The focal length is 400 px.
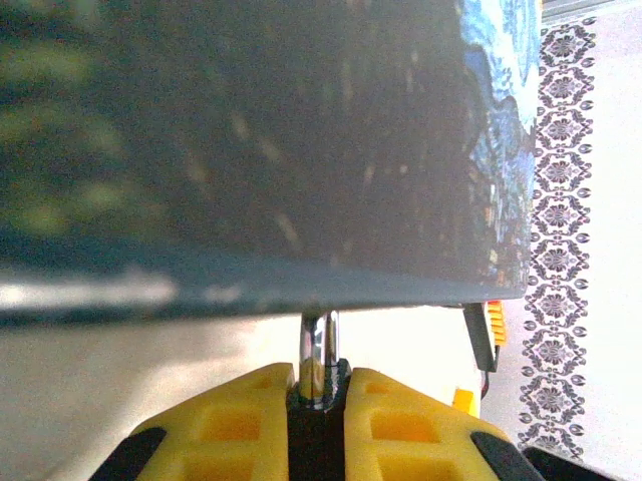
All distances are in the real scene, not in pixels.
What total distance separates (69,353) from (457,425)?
78 mm

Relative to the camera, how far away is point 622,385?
0.460m

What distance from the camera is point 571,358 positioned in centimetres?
49.0

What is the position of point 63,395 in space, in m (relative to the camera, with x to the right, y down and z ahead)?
(-0.053, 0.032, 0.082)

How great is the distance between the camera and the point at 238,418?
2.82 inches

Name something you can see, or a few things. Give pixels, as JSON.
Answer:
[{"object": "silvery shackle", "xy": [319, 352]}]

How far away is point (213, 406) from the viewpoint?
72mm

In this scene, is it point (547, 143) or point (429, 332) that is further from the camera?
point (547, 143)

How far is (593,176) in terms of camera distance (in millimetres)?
507

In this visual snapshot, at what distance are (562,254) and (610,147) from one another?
0.148 meters

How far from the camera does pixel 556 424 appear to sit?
488 millimetres

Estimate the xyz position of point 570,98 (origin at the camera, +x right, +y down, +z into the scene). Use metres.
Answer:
(0.350, -0.199, 0.534)

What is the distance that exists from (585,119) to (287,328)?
563mm

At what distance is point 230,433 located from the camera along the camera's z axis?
7.2 cm

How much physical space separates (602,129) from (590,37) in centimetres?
13.3

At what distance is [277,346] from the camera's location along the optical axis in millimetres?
141

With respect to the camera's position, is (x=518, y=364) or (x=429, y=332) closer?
(x=429, y=332)

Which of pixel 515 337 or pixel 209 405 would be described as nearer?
pixel 209 405
